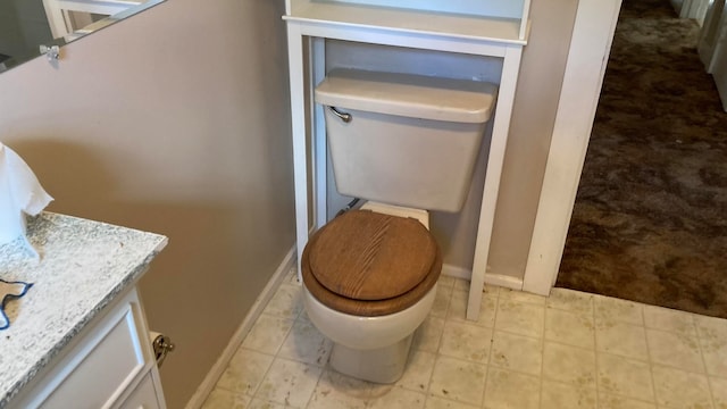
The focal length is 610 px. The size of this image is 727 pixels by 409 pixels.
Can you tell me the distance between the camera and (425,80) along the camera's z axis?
175 cm

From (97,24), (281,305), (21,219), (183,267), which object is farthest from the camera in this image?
(281,305)

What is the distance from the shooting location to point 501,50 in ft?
5.07

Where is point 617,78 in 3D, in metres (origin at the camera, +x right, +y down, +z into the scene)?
(1.49, -0.74, 3.61)

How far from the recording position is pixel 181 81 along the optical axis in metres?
1.36

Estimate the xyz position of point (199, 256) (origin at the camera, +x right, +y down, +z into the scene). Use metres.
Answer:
(-0.42, 0.13, 1.56)

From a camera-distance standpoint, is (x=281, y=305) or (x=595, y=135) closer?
(x=281, y=305)

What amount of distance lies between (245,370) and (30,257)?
1.10 meters

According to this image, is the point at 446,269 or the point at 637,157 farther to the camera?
the point at 637,157

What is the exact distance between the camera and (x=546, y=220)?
192cm

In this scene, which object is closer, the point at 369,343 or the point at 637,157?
the point at 369,343

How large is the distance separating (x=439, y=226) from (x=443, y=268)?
18 cm

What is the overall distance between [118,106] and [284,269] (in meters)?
1.07

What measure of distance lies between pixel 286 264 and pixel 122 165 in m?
1.01

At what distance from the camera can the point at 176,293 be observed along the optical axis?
1.47m

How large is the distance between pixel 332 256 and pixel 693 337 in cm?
120

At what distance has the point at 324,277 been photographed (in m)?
1.53

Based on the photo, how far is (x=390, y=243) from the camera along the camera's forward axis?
5.35 ft

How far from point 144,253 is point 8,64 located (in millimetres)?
390

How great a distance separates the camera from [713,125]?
311 centimetres

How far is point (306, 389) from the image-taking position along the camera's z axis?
1755 mm

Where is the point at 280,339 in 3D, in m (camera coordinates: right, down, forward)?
(-0.26, 0.42, 1.92)

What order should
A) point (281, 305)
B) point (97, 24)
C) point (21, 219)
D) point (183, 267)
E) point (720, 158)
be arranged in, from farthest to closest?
point (720, 158) → point (281, 305) → point (183, 267) → point (97, 24) → point (21, 219)
